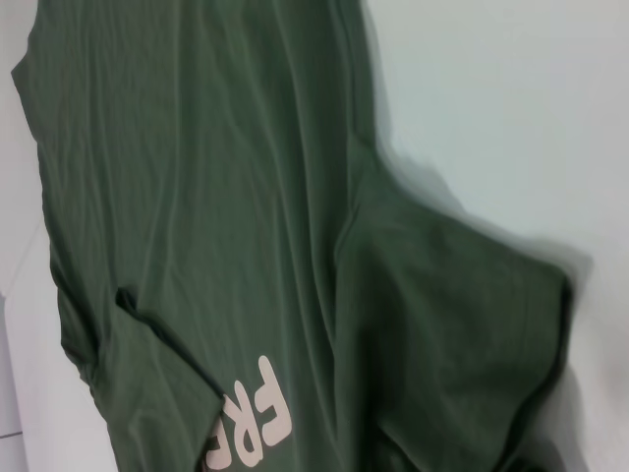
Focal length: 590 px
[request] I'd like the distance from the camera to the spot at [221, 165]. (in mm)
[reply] 372 millimeters
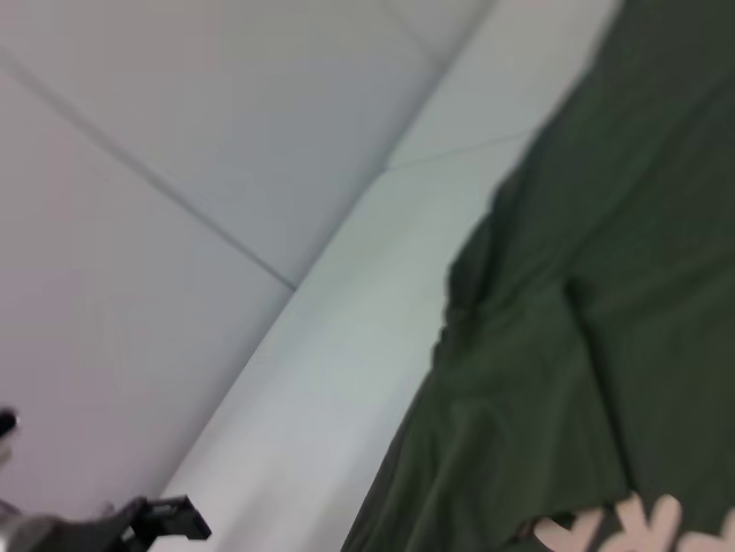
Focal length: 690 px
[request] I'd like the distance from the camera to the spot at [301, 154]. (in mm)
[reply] 936 millimeters
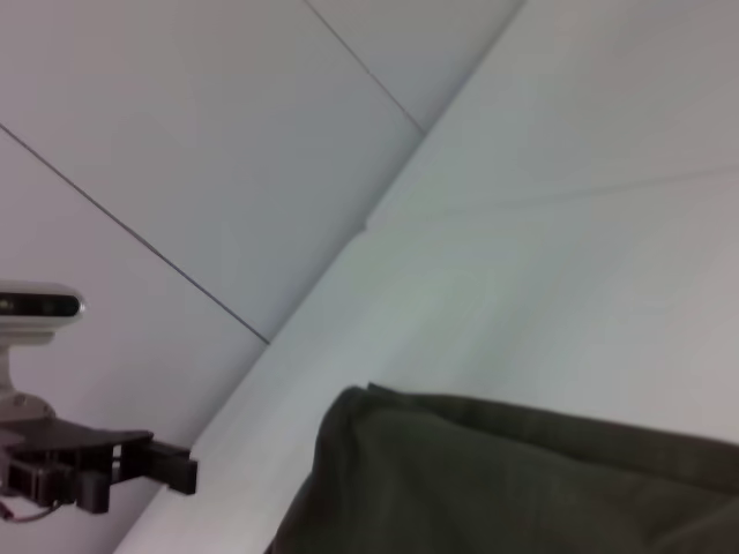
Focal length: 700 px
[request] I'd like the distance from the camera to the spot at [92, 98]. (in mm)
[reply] 825 millimeters
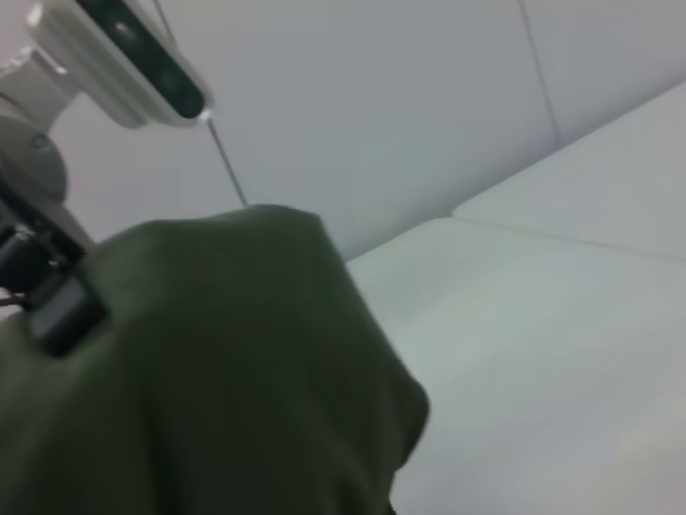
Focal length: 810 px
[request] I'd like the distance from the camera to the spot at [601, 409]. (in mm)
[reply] 464 millimeters
